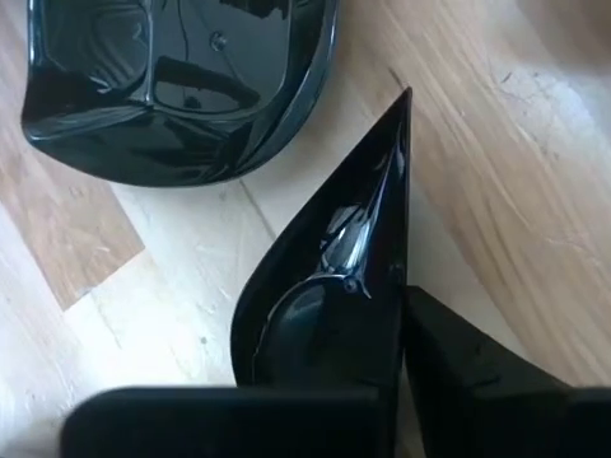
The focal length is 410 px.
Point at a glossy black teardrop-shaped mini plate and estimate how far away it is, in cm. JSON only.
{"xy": [176, 82], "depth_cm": 12.3}
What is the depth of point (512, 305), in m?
0.108
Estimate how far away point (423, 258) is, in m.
0.113
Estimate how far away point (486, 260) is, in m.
0.109
